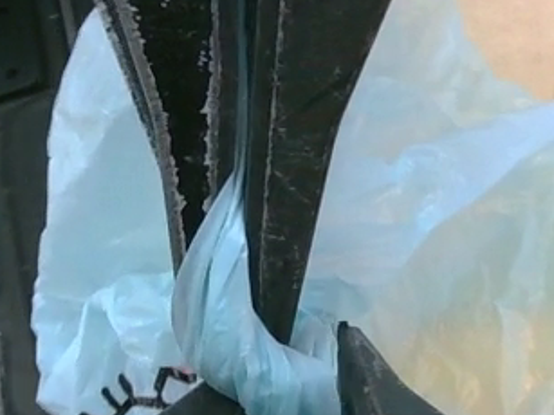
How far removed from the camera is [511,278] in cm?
22.6

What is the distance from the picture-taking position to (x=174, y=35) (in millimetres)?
75

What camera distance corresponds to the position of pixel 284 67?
7.6 centimetres

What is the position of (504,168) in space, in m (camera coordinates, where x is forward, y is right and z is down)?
(0.218, 0.071, -0.012)

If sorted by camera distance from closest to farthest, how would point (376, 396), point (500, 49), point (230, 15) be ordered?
point (230, 15), point (376, 396), point (500, 49)

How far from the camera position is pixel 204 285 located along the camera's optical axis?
92mm

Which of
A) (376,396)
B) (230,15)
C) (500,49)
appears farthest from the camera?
(500,49)

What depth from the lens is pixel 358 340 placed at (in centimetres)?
13.0

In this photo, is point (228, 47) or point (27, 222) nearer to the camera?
point (228, 47)

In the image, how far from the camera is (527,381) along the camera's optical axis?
0.726ft

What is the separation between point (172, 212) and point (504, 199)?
158 mm

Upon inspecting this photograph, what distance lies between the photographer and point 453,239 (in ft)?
0.726

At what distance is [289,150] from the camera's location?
0.082m

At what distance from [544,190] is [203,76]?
0.175m

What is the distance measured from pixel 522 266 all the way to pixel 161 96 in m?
0.177

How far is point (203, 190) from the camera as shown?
85mm

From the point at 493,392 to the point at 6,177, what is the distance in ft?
0.855

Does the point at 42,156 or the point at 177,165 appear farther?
the point at 42,156

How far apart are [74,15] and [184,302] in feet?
1.084

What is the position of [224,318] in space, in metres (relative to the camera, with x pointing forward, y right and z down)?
(0.093, -0.007, 0.015)

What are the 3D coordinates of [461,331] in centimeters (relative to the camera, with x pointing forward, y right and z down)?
(22.5, 6.0, 4.0)
